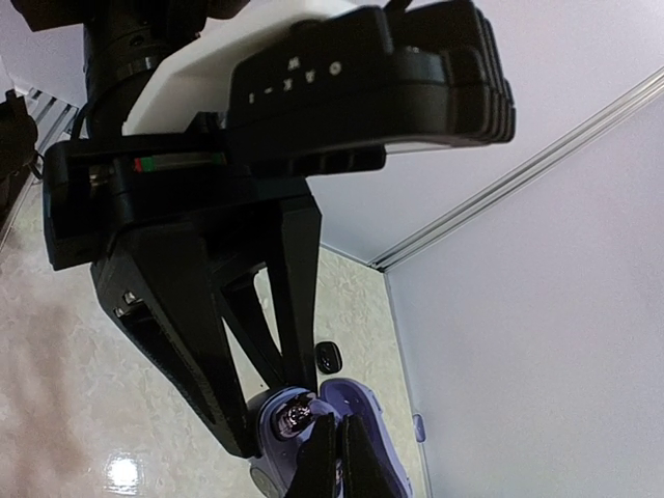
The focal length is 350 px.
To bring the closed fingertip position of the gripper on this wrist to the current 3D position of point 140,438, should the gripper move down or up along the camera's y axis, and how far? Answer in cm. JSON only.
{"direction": "down", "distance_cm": 14.8}

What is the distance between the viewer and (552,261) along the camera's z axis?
56.8 centimetres

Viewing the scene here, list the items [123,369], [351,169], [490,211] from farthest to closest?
[490,211], [123,369], [351,169]

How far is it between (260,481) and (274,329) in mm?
432

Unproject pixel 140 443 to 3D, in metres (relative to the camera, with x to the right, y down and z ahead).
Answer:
(-0.202, 0.205, 0.294)

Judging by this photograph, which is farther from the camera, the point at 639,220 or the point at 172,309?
the point at 639,220

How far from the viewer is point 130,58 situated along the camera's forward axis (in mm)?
102

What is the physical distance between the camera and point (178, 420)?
1.116 ft

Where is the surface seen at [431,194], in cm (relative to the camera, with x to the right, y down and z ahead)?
(19.8, -10.8, 69.6)

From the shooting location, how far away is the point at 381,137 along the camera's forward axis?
49 mm

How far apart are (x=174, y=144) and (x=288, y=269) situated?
5.3 centimetres

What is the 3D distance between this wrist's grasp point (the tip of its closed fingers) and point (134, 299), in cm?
7.6

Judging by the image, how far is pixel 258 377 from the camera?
17.64 inches

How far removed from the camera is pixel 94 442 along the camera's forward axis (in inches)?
10.23

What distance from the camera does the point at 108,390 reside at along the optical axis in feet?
0.98

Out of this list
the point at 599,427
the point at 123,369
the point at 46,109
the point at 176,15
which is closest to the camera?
the point at 176,15

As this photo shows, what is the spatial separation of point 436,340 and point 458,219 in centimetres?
26.5

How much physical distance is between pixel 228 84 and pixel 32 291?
0.37 meters

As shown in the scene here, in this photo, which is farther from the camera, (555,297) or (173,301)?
(555,297)

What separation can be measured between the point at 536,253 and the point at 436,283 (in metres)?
0.23

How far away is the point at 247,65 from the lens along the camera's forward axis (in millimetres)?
61

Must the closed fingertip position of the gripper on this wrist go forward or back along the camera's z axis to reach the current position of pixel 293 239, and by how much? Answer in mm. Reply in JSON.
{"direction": "forward", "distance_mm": 23}

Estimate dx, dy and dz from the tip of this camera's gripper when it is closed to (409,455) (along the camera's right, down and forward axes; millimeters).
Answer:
(139, 332, 474)

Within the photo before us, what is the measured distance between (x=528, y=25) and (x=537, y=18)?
20 millimetres

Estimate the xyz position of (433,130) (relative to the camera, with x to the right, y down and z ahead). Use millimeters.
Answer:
(14, -16, 46)

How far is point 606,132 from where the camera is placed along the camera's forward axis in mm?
536

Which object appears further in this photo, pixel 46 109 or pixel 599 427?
pixel 599 427
